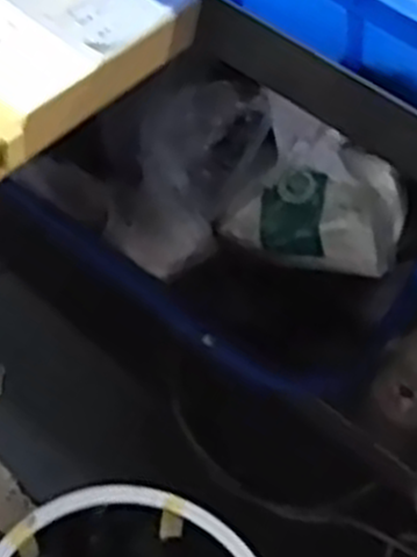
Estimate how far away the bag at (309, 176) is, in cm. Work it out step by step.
Edges: (231, 203), (394, 260)
Real size ~ 15.1 cm
Size in the image = sqrt((394 - 231)**2 + (260 - 203)**2) = 173 px
Focal length ~ 930 px
Distance = focal length * real size / size in the image = 930 * 15.1 / 173 = 81.2 cm
